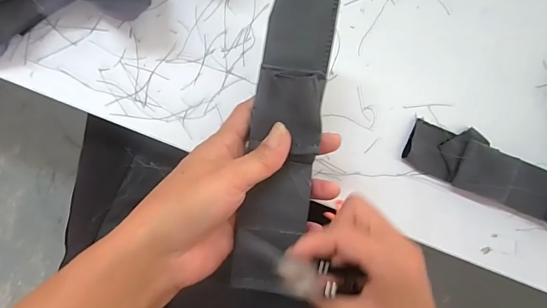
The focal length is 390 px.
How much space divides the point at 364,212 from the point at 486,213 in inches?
8.02

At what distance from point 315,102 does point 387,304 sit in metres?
0.12

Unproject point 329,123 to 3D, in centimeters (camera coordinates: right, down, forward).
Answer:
(5.1, -2.8, 34.7)

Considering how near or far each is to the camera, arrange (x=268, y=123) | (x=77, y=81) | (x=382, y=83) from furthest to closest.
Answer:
(x=382, y=83) → (x=77, y=81) → (x=268, y=123)

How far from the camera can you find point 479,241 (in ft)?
1.23

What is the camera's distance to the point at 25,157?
1057mm

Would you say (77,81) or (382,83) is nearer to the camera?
(77,81)

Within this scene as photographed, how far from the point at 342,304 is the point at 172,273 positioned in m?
0.10

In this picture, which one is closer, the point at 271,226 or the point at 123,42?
the point at 271,226

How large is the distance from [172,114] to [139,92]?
3.2cm

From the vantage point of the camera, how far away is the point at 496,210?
0.37 m

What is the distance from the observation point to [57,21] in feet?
1.03

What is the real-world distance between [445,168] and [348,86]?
0.12 metres

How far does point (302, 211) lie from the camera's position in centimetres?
25.8

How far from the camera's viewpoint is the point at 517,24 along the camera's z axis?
36.8 cm

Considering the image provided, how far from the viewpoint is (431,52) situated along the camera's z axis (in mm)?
360

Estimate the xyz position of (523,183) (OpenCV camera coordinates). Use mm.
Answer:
(235, 28, 360)

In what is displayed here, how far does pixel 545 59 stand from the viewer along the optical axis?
1.233 feet

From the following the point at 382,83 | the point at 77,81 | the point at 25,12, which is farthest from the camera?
the point at 382,83

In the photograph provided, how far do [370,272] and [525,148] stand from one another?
266mm

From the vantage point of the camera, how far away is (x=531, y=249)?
1.238ft

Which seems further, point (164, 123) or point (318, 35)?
point (164, 123)

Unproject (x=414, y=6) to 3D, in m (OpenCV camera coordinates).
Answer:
(0.131, -0.137, 0.353)
